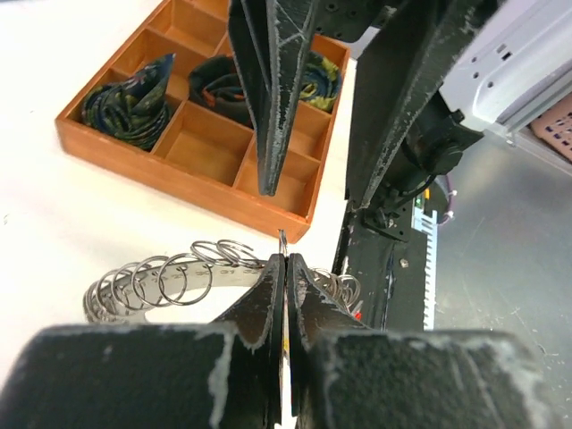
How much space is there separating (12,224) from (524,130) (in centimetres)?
86.9

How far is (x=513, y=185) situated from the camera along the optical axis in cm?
61.8

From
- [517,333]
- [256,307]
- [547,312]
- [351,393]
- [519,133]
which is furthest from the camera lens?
[519,133]

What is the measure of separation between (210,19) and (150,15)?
80 millimetres

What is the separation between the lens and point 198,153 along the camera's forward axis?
0.40 metres

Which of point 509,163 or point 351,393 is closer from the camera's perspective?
point 351,393

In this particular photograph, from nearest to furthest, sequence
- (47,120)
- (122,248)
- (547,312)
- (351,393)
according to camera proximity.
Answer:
(351,393)
(122,248)
(47,120)
(547,312)

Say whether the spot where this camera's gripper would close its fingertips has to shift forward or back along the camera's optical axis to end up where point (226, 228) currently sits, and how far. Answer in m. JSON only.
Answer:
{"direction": "forward", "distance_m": 0.228}

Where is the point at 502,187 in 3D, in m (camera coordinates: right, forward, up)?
(0.368, 0.603, 0.046)

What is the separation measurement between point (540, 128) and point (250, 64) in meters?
0.79

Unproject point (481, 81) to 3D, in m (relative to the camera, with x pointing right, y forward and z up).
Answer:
(0.189, 0.343, 0.131)

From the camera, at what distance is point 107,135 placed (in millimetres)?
325

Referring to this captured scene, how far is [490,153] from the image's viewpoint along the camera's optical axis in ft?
2.11

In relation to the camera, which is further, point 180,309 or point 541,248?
point 541,248

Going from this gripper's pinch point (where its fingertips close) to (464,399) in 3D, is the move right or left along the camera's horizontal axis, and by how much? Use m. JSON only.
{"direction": "right", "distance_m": 0.017}

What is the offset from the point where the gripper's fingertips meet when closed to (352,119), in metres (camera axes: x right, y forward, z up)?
(0.029, 0.006, 0.061)

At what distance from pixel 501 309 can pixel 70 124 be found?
1.795ft

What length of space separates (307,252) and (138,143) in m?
0.21

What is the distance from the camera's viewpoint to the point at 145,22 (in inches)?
16.10

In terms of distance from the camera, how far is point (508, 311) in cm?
46.5

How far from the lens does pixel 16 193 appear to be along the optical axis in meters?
0.32

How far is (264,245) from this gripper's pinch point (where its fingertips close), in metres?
0.24

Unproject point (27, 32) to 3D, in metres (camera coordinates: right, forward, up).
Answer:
(-0.307, 0.401, 0.210)

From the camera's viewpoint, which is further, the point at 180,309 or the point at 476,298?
the point at 476,298

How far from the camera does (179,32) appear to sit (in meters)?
0.48

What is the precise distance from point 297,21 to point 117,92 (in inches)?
11.14

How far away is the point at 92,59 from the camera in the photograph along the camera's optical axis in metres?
0.42
